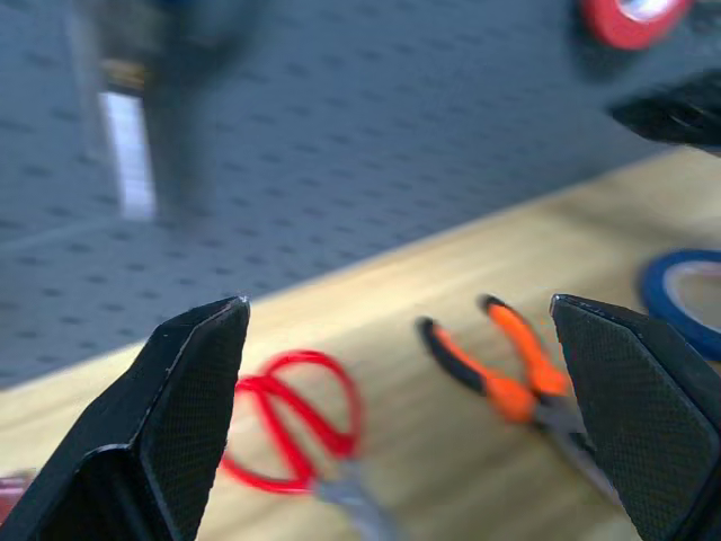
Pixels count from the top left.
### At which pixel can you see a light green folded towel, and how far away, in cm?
not in view

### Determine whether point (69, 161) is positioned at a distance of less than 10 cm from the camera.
nope

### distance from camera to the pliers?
24.9 cm

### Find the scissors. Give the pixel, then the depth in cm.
(295, 423), 25.9 cm

